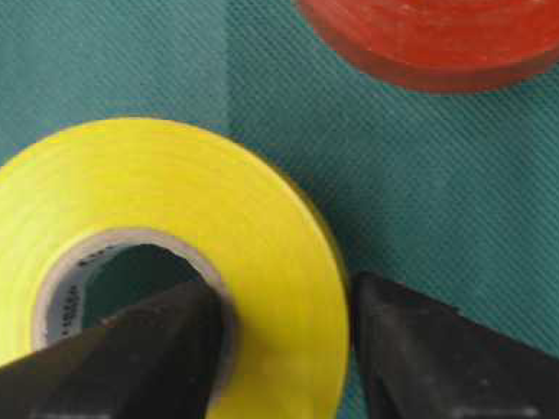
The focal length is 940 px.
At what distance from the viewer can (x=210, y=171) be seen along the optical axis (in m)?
0.156

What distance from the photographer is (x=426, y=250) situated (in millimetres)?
190

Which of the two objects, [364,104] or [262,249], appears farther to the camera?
[364,104]

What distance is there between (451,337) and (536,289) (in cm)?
7.7

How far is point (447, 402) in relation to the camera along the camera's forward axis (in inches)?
3.64

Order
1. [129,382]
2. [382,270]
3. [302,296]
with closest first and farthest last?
[129,382]
[302,296]
[382,270]

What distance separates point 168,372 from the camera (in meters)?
0.117

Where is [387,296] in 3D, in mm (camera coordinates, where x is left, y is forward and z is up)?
(-16, 136, -13)

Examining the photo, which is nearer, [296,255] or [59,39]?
[296,255]

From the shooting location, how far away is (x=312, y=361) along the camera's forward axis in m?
0.153

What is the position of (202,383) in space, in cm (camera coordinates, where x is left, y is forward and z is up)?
(1.2, 14.4, -2.7)

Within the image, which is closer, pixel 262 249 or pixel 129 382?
pixel 129 382

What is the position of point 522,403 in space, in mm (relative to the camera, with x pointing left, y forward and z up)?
(-24, 91, -19)

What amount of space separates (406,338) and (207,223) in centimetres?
5.1

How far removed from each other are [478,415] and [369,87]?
0.115m

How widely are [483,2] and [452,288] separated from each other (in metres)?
0.056

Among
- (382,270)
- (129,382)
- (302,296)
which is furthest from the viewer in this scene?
(382,270)

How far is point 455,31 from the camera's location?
0.574ft

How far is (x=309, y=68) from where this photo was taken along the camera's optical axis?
0.196m

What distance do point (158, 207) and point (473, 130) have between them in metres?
0.070

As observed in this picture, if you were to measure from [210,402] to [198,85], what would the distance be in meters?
0.072

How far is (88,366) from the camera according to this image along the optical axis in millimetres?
104

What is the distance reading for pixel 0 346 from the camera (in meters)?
0.162
